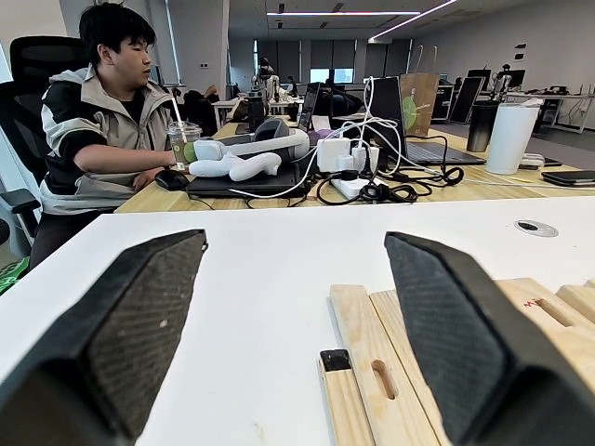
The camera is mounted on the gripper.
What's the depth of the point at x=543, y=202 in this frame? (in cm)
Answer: The camera is 55.0cm from the point at x=543, y=202.
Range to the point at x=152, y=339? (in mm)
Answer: Looks like 66mm.
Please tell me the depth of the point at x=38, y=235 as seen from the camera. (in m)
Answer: Estimated at 0.811m.
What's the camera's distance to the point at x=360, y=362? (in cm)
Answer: It's roughly 21.7cm from the lens.
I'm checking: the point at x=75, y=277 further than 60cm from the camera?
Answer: no
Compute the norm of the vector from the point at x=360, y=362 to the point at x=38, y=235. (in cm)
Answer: That's roughly 99.3cm.
